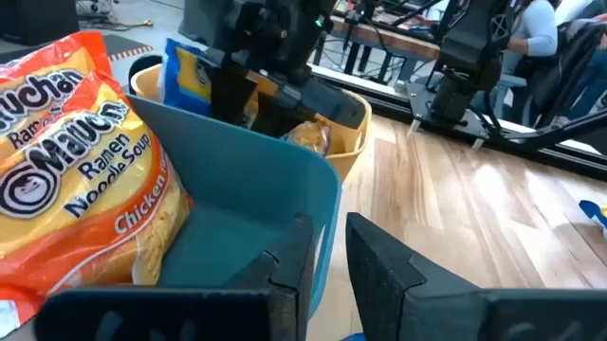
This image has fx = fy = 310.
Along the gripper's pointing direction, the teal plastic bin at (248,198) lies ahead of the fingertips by 122 mm.
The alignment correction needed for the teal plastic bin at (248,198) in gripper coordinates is 55 mm to the left and 45 mm down.
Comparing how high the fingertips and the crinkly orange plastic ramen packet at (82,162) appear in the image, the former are lower.
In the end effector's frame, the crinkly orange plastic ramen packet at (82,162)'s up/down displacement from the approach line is 11 mm up.
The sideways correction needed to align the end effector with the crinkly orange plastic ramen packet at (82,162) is 117 mm to the left.
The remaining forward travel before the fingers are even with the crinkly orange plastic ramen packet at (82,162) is 42 mm.
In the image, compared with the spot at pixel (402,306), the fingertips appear higher.
